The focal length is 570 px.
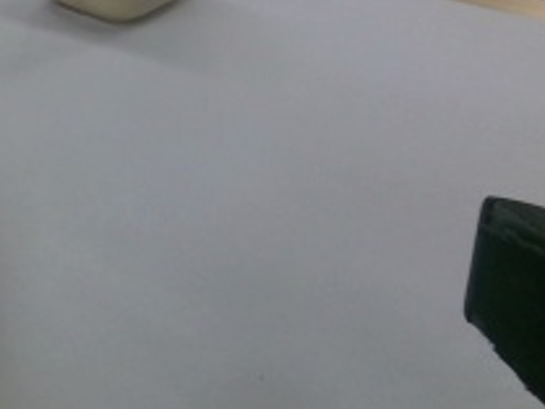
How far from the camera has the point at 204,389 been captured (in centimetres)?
15.6

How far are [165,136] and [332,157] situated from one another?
0.070 m

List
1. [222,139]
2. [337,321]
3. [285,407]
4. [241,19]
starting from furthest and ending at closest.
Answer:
[241,19] > [222,139] > [337,321] > [285,407]

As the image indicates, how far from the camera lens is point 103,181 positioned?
21.3 centimetres

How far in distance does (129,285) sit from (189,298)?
2.0 cm

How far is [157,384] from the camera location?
15.4 centimetres

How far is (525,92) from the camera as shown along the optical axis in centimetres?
29.9

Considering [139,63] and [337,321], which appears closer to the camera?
[337,321]

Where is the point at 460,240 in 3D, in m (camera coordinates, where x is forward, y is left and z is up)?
(0.214, -0.065, -0.013)

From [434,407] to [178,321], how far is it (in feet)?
0.242

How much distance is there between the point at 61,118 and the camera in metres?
0.240

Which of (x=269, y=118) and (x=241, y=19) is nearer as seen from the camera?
(x=269, y=118)

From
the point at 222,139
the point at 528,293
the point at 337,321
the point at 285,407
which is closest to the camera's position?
the point at 528,293

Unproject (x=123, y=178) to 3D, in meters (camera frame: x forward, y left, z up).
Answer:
(0.215, 0.058, 0.010)

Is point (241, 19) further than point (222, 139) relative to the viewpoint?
Yes

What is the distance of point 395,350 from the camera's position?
175 mm

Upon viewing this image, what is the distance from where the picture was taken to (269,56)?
302 millimetres

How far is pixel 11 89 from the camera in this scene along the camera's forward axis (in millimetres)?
252

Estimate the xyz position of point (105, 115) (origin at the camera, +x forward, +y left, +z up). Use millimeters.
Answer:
(245, 75, 40)

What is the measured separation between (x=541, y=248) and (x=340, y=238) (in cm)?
12.1

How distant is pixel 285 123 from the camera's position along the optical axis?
0.256 m

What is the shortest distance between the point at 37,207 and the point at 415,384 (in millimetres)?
137

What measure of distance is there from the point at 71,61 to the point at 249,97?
0.312ft
